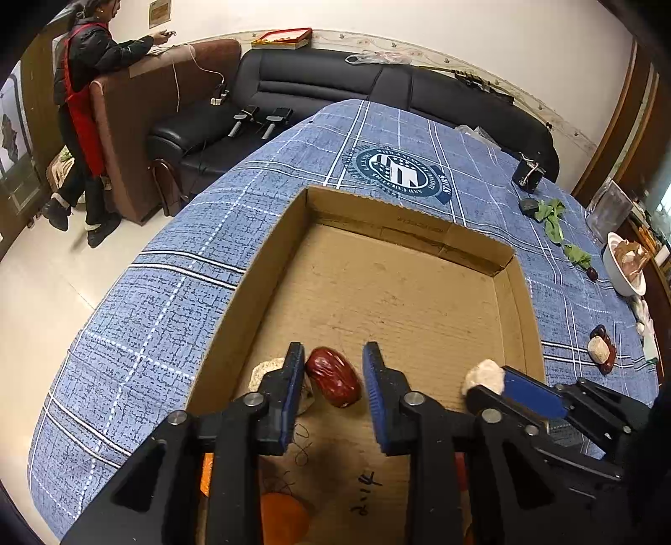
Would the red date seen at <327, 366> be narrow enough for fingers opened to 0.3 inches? no
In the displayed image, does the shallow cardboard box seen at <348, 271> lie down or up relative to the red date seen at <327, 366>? up
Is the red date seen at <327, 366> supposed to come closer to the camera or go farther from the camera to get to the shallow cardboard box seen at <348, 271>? farther
